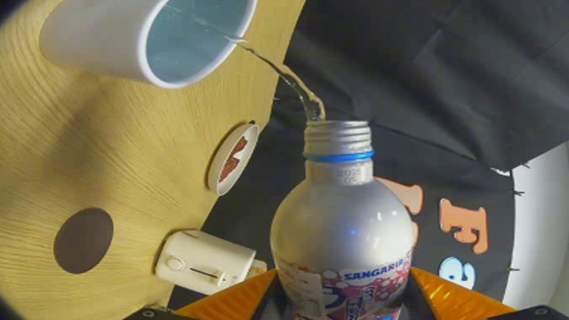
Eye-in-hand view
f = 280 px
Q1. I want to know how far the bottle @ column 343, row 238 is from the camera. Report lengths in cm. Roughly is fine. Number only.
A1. 9

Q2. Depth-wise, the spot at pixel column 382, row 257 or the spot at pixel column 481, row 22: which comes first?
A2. spot at pixel column 382, row 257

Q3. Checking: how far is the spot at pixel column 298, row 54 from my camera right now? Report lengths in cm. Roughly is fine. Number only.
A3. 84

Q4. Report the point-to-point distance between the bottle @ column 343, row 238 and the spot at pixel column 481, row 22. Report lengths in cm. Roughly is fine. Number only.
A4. 77

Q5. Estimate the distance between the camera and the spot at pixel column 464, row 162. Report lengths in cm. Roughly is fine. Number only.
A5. 99

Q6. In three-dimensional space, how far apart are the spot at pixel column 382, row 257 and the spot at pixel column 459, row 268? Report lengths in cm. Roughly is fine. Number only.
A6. 104

